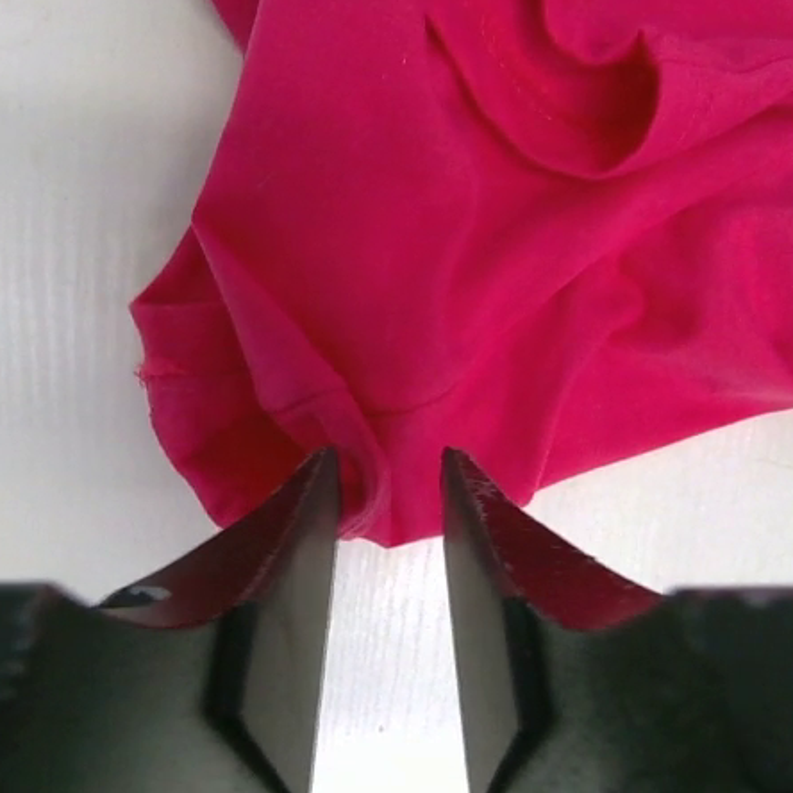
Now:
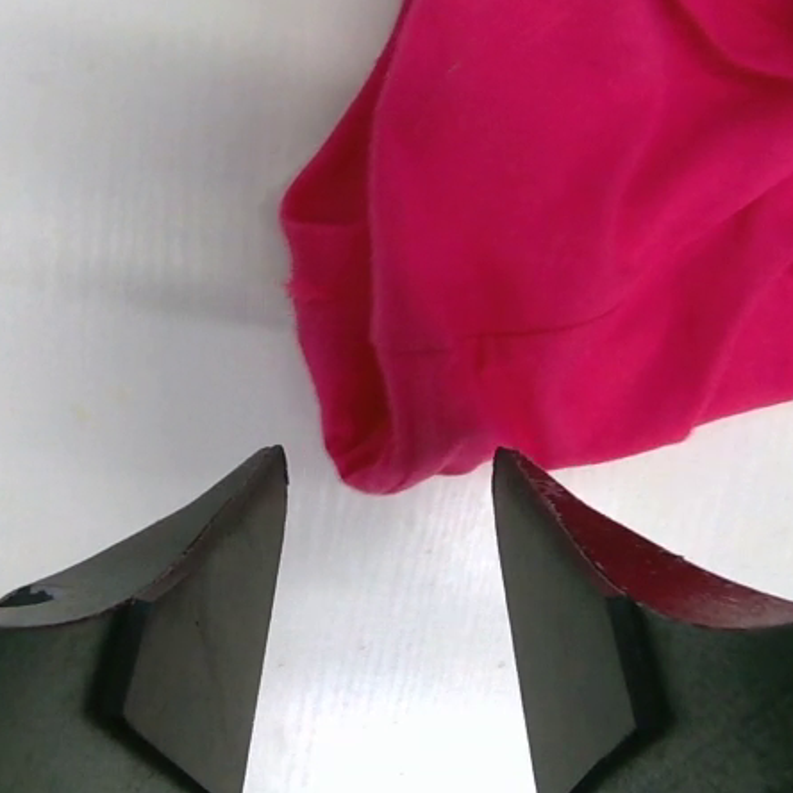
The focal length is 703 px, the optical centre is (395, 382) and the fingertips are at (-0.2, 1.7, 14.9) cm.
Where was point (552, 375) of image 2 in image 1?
[401, 454]
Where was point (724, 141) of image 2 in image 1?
[535, 234]
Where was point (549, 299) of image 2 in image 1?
[387, 381]
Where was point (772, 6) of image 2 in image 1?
[569, 111]
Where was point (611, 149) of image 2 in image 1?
[432, 245]
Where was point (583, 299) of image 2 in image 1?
[421, 381]
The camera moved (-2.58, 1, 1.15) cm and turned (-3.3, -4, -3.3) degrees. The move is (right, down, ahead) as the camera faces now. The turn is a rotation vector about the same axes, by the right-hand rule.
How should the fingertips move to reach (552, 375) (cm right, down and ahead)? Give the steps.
Match in image 1: (401, 454)
Lens distortion: small
Corrected for the turn = (401, 454) rotated by (3.3, 4, 3.3) degrees = (447, 415)
Disparity in x = 447 - 552 = -105 px
Pixels from centre = 447 - 395 = 52 px
Depth = (focal length * move right - pixels from centre * move ahead) / disparity = (703 * (-2.58) - 52 * 1.15) / (-105) = (-1813.74 - 59.8) / (-105) = -1873.54 / (-105) = 17.8 cm
Right of the camera = (x - centre x) * depth / focal length = (552 - 395) * 17.8 / 703 = 4.0 cm
Down from the camera = (y - centre y) * depth / focal length = (375 - 382) * 17.8 / 703 = -0.2 cm
From the fingertips = (right, down, depth) - fingertips = (4.0, -0.2, 17.8) - (-0.2, 1.7, 14.9) = (4.2, -1.9, 2.9) cm
If I closed now, would that point be between the fingertips? no
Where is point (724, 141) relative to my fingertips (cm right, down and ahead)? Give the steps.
Match in image 1: (535, 234)
Lens distortion: small
Corrected for the turn = (535, 234) rotated by (3.3, 4, 3.3) degrees = (599, 198)
Disparity in x = 599 - 724 = -125 px
Pixels from centre = 599 - 395 = 204 px
Depth = (focal length * move right - pixels from centre * move ahead) / disparity = (703 * (-2.58) - 204 * 1.15) / (-125) = (-1813.74 - 234.6) / (-125) = -2048.34 / (-125) = 16.4 cm
Right of the camera = (x - centre x) * depth / focal length = (724 - 395) * 16.4 / 703 = 7.7 cm
Down from the camera = (y - centre y) * depth / focal length = (141 - 382) * 16.4 / 703 = -5.6 cm
From the fingertips = (right, down, depth) - fingertips = (7.7, -5.6, 16.4) - (-0.2, 1.7, 14.9) = (7.9, -7.3, 1.5) cm
If I closed now, would that point be between the fingertips? no
